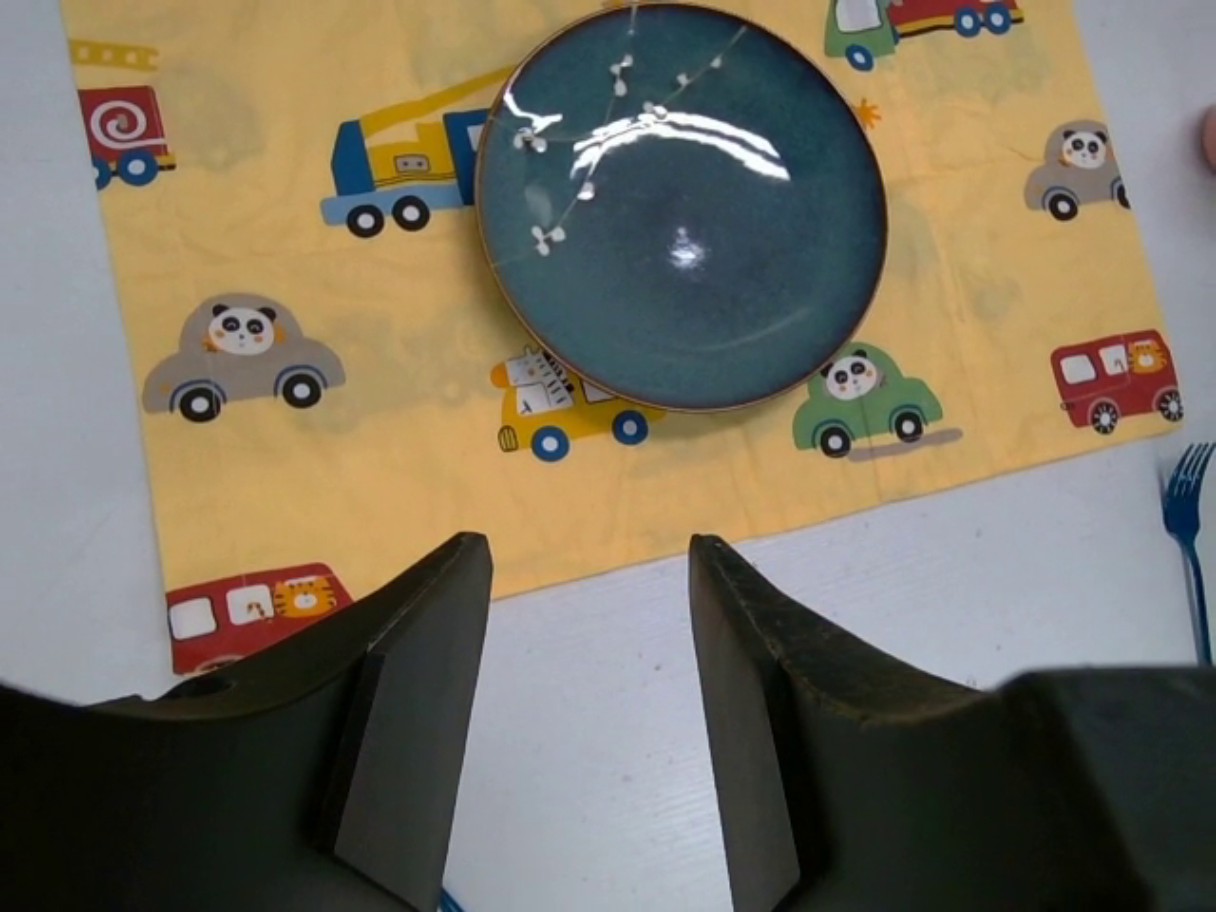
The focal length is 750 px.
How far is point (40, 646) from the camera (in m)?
0.33
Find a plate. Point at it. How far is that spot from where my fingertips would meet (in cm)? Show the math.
Where the fingertips would meet: at (584, 547), depth ≈ 14.9 cm
Plate: at (681, 206), depth ≈ 39.5 cm
Forward = object depth - fingertip depth = 39.5 - 14.9 = 24.6 cm
Right of the fingertips ≈ 4.2 cm
Down from the fingertips ≈ -15.5 cm
Total distance = sqrt(forward^2 + right^2 + down^2) = sqrt(24.6^2 + 4.2^2 + (-15.5)^2) = 29.4 cm
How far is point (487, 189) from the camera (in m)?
0.36
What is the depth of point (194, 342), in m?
0.35
